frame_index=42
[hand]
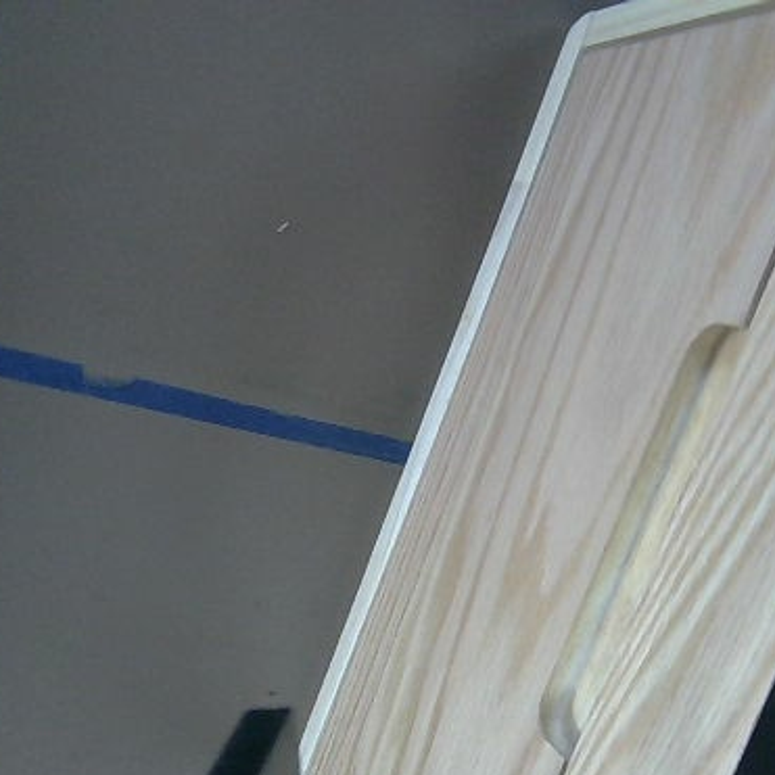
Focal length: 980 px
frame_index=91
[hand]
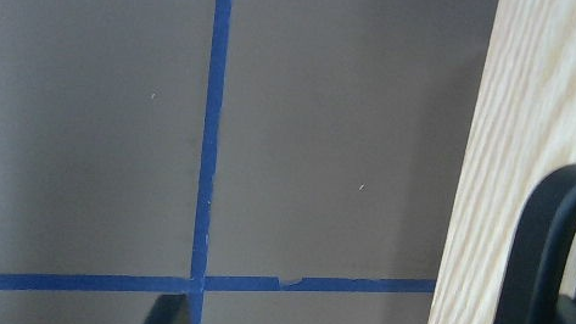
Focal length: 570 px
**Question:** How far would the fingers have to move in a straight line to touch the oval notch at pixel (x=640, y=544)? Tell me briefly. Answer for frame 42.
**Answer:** Roughly 4.1 inches.

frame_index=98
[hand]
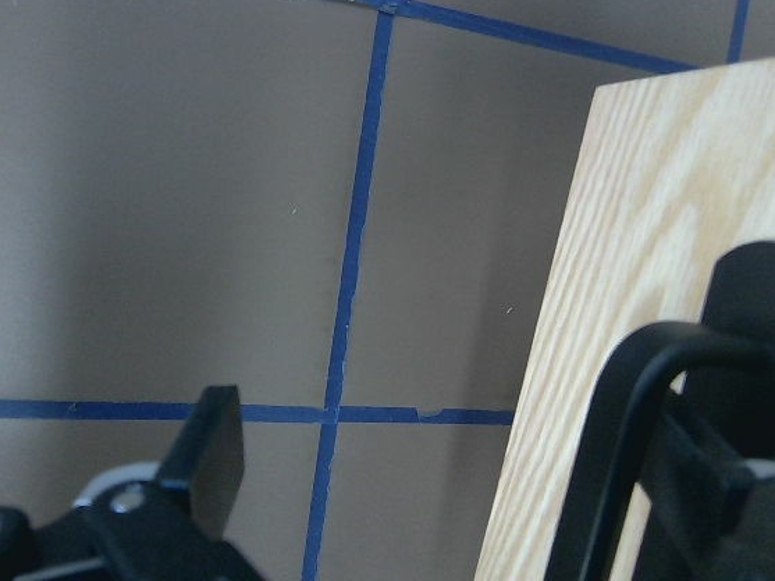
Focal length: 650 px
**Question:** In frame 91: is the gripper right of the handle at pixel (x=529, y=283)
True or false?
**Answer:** false

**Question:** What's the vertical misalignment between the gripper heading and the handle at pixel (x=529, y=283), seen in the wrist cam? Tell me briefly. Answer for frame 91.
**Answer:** Just 0.7 inches up.

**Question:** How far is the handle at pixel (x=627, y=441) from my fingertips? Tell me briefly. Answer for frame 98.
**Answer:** About 1.8 inches from the handle at pixel (x=627, y=441).

